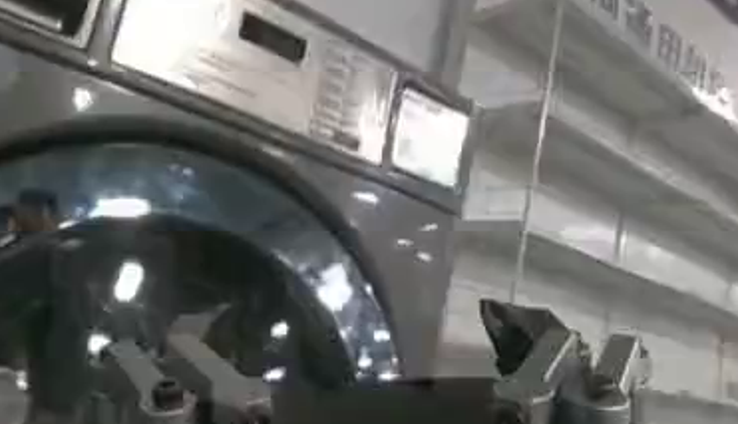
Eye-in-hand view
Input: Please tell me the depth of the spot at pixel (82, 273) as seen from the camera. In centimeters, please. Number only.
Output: 46.0
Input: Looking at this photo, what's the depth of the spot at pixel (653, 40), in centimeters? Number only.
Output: 193.1
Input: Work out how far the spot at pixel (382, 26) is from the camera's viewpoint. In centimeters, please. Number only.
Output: 139.0
